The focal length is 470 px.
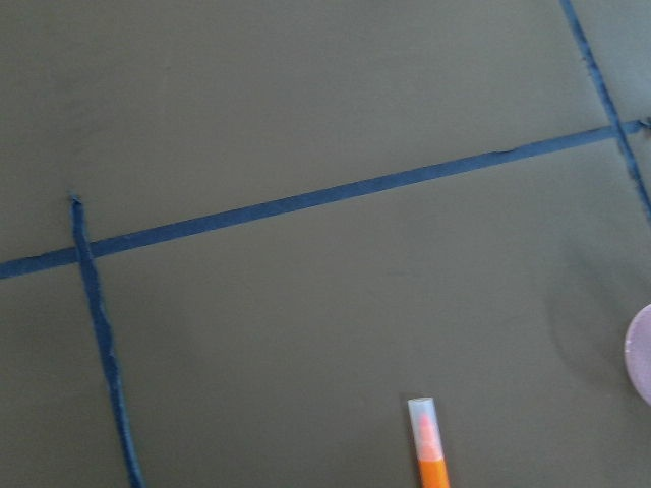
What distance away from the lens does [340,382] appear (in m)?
0.303

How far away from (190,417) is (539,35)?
1.256ft

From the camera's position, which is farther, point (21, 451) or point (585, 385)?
point (585, 385)

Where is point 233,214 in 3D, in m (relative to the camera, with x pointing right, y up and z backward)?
(-0.061, 0.022, -0.312)

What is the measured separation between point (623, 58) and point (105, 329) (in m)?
0.442

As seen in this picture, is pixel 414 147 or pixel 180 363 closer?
pixel 180 363

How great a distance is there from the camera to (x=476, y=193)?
1.124 feet

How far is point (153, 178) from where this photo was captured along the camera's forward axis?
0.307 m

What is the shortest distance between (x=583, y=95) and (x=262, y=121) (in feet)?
0.833

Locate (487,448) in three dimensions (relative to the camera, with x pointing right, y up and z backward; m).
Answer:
(0.106, -0.132, -0.309)

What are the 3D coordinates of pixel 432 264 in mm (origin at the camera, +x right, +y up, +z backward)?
(74, -13, -327)

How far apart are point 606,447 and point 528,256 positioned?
14.0cm

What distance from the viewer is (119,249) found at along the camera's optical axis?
0.297m

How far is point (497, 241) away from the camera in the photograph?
1.110ft

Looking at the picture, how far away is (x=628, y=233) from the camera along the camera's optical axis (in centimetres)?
35.7

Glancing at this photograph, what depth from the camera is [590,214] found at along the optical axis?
0.355m

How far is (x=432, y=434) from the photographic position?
300 mm

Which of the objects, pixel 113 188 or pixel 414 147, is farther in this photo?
pixel 414 147

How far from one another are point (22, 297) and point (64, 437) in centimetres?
8.6

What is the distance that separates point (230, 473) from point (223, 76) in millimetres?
258

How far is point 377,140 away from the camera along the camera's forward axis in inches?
13.30
